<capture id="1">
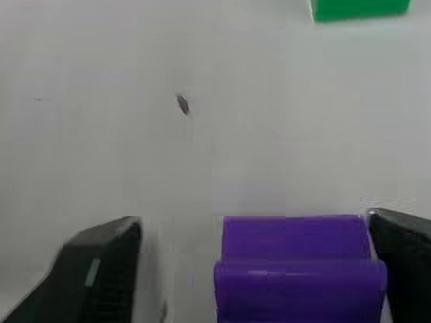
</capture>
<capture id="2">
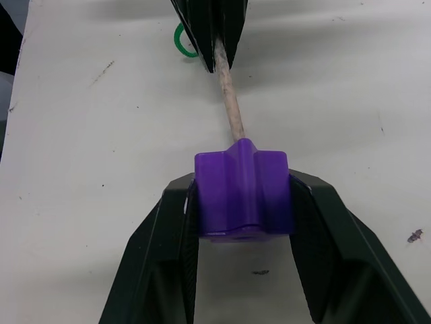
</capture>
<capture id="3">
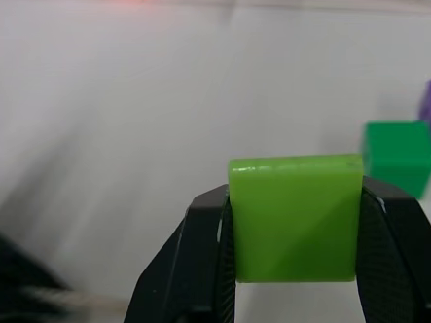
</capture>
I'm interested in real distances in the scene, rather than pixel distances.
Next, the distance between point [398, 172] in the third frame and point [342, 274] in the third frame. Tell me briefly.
About 101 millimetres.

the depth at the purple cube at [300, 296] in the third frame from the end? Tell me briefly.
About 79 millimetres from the camera.

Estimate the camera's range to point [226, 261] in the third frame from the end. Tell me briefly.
83 millimetres or so.

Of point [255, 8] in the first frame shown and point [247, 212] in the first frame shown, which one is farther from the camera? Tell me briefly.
That's point [255, 8] in the first frame shown.

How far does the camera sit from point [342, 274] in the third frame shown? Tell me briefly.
Approximately 88 millimetres.

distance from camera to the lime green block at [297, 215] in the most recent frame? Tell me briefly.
Roughly 83 millimetres from the viewpoint.

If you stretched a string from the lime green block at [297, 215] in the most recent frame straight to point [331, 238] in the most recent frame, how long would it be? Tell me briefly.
Roughly 10 millimetres in a straight line.

